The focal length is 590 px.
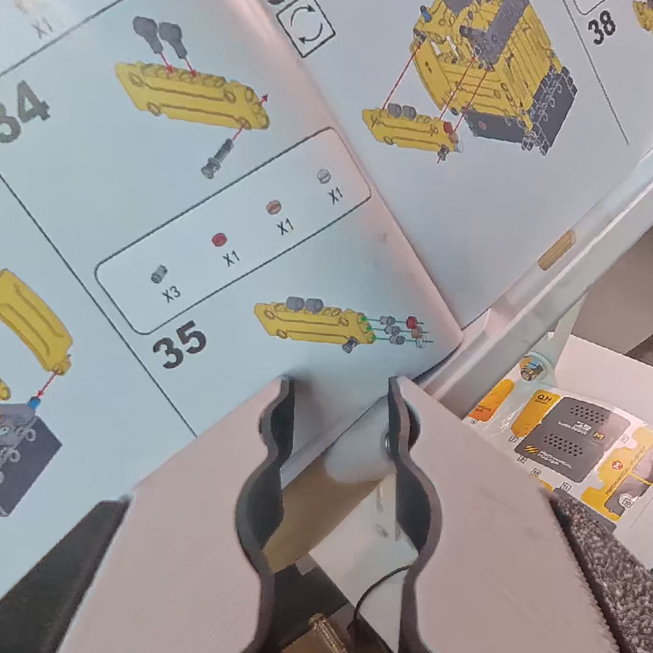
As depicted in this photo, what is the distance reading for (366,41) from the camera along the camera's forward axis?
171 millimetres

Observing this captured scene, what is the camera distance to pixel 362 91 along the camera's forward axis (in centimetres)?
16.8

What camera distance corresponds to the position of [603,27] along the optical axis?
20.7 centimetres

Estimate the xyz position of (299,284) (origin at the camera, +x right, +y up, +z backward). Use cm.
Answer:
(-0.6, 0.8, -14.9)

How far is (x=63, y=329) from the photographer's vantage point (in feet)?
0.43

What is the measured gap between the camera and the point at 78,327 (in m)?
0.13

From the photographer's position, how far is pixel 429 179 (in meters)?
0.17

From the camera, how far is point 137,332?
0.14 metres

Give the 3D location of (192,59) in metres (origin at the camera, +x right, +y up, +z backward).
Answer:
(-0.029, 0.056, -0.145)

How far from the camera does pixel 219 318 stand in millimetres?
143

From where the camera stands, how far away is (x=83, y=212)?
13.5cm
